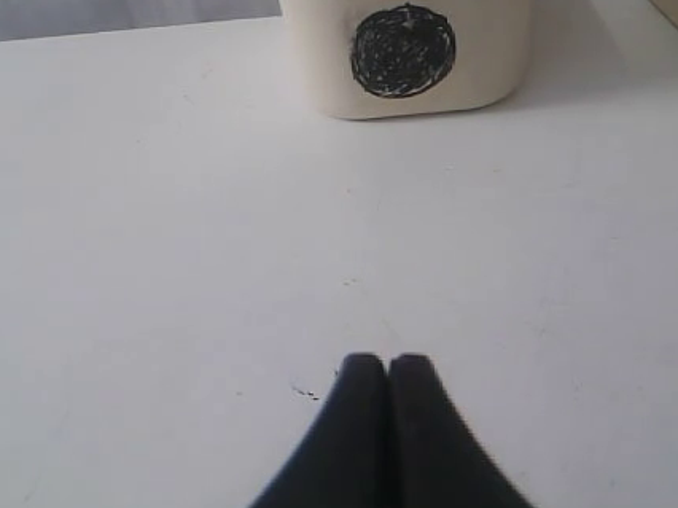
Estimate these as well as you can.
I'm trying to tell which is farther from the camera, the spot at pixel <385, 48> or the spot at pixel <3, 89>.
The spot at pixel <3, 89>, I'd say.
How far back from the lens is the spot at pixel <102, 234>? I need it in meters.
Approximately 0.455 meters.
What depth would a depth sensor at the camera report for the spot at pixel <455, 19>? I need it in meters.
That's 0.466 meters.
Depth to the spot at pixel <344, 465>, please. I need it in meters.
Roughly 0.086 meters from the viewpoint.
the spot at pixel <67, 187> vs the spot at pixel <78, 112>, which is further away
The spot at pixel <78, 112> is further.
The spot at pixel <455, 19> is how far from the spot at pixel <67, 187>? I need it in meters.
Approximately 0.265 meters.
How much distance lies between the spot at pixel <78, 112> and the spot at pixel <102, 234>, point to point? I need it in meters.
Around 0.175 meters.
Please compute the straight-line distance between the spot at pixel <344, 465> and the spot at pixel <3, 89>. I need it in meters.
That's roughly 0.635 meters.
